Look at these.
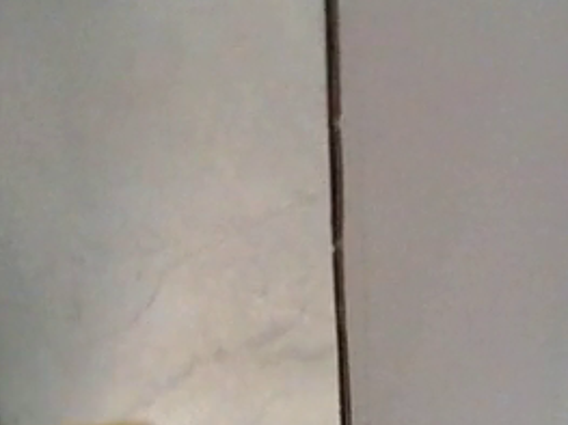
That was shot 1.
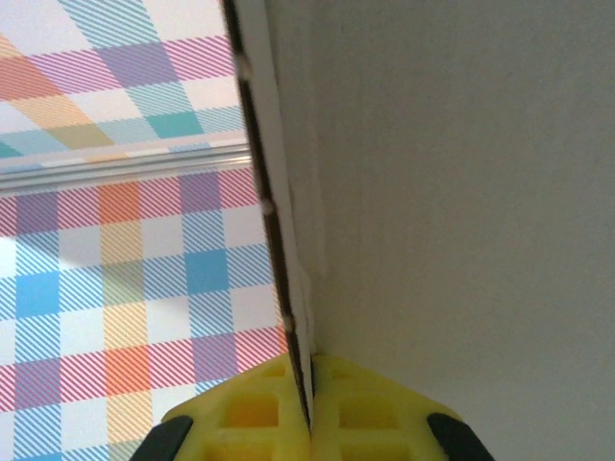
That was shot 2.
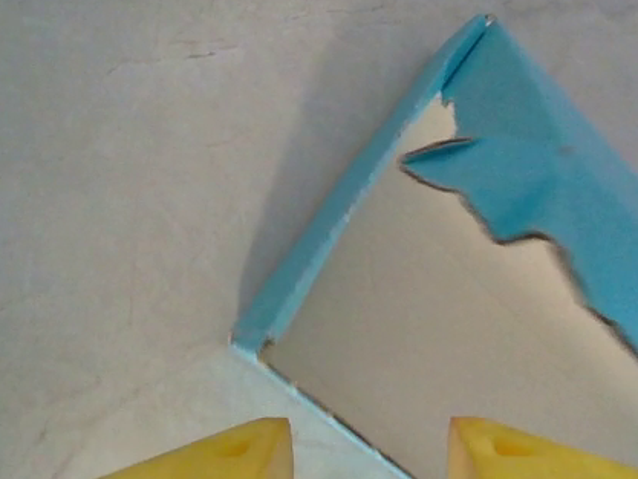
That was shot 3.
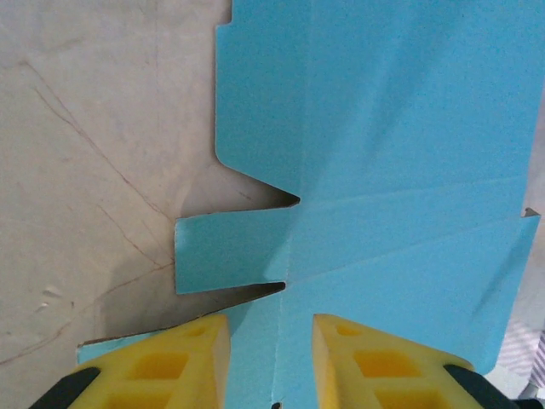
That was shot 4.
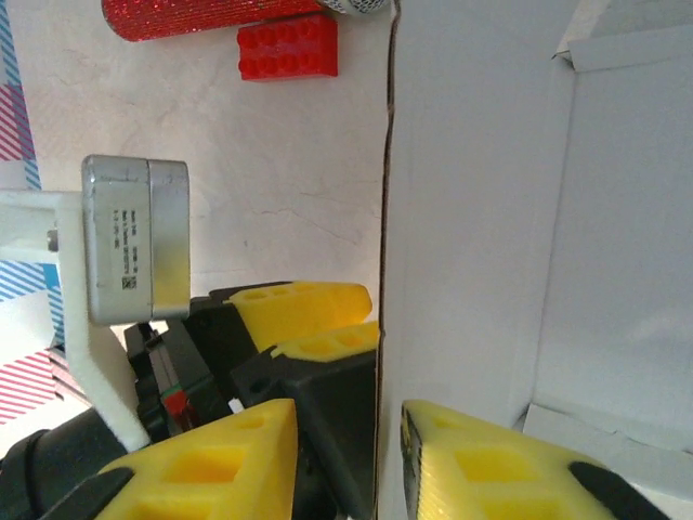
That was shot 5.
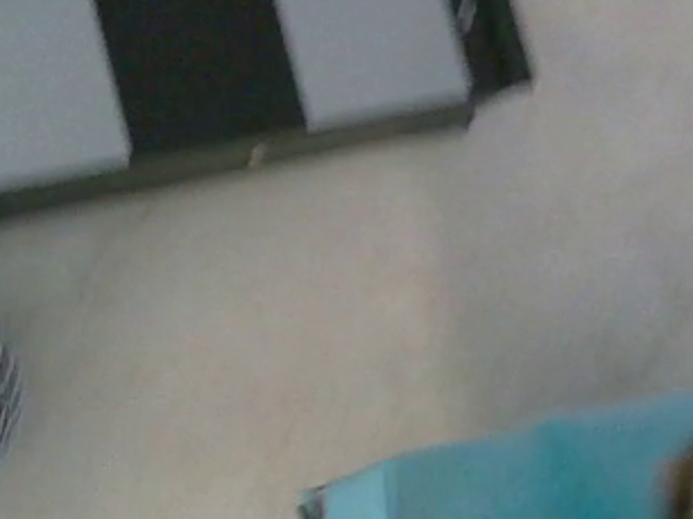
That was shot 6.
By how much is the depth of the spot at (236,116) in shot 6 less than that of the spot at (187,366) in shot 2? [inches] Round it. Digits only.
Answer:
22
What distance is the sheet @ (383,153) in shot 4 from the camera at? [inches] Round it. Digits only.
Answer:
5
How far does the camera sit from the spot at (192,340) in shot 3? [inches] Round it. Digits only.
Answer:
7
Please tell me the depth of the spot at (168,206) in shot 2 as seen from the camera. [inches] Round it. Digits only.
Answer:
32
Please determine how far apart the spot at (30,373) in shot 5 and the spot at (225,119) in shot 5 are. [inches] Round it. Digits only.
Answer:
20
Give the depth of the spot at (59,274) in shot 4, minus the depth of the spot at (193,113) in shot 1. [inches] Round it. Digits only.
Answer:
-8
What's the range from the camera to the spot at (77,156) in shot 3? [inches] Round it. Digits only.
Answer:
6
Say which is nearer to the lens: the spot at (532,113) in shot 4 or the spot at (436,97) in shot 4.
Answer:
spot at (436,97) in shot 4
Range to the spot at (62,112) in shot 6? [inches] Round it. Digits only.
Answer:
7
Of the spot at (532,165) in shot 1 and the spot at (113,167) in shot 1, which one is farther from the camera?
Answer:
spot at (113,167) in shot 1
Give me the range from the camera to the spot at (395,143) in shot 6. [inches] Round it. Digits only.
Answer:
10
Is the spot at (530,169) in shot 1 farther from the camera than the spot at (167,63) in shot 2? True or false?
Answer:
false
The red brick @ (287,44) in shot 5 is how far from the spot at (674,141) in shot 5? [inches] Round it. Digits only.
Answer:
8
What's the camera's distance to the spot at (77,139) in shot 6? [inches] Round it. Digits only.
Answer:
7
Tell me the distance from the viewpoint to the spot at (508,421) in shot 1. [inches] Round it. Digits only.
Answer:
8
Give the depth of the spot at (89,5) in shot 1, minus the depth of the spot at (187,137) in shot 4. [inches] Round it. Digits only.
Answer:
8
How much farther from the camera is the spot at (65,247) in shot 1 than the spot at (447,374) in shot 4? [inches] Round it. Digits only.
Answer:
10
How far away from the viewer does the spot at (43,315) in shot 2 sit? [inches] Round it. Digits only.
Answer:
30
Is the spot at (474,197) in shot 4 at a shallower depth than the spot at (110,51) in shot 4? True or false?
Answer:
false
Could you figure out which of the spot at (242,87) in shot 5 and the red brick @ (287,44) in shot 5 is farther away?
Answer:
spot at (242,87) in shot 5
